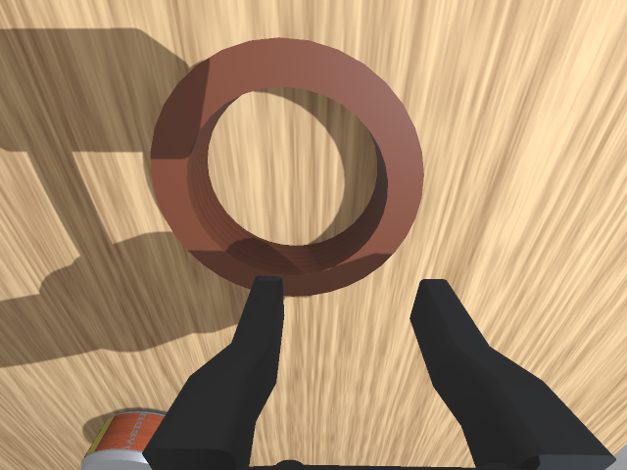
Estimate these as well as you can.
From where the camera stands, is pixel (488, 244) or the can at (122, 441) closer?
Pixel (488, 244)
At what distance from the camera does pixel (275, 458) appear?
Approximately 0.28 meters
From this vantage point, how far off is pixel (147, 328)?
Approximately 0.19 meters
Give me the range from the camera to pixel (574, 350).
Approximately 0.19 meters
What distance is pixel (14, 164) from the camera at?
Approximately 0.13 meters
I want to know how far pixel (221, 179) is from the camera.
Approximately 0.14 meters
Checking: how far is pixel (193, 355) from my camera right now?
Approximately 0.20 meters
